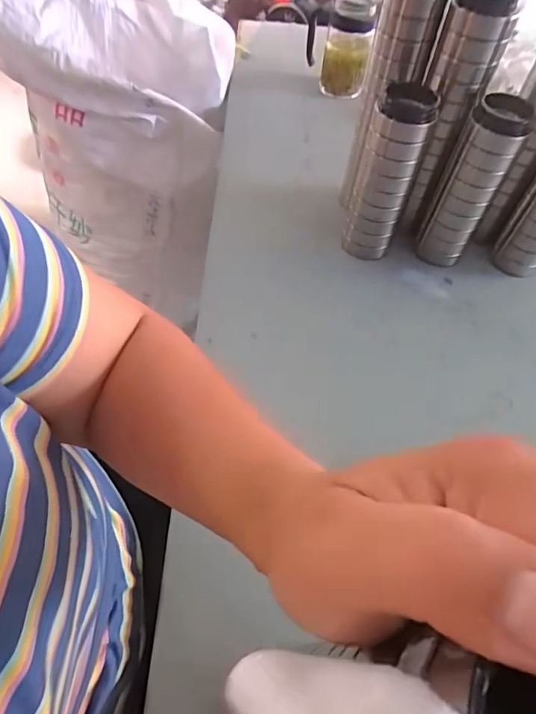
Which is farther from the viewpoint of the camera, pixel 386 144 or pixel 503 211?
pixel 503 211

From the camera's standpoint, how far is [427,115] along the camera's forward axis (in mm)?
468

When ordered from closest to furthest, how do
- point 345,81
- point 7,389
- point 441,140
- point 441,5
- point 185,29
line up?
point 7,389 < point 441,5 < point 441,140 < point 185,29 < point 345,81

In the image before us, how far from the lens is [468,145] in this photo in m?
0.50

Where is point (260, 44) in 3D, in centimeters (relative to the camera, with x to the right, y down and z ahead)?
(-1.7, -67.7, 101.4)

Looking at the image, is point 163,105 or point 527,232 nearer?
point 527,232

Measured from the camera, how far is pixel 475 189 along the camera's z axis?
1.696 feet

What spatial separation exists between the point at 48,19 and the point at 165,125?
8.62 inches

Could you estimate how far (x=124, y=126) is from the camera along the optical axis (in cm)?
81.4

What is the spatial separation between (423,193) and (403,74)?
135 mm

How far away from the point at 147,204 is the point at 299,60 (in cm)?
41.0

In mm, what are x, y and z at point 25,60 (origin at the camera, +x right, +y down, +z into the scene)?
(-377, -457, 719)

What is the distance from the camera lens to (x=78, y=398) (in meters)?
0.27

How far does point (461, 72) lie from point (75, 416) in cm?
50.5

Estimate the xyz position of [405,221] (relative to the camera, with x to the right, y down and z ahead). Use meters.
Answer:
(0.192, -0.187, 0.638)

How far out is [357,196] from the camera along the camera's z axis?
0.58 meters

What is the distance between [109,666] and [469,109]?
633 millimetres

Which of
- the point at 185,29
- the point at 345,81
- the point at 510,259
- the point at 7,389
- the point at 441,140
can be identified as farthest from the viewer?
the point at 345,81

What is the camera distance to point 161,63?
82.6 cm

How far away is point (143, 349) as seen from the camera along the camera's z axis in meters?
0.29

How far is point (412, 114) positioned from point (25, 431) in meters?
0.46

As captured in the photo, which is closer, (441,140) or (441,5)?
(441,5)

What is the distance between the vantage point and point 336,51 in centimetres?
83.6
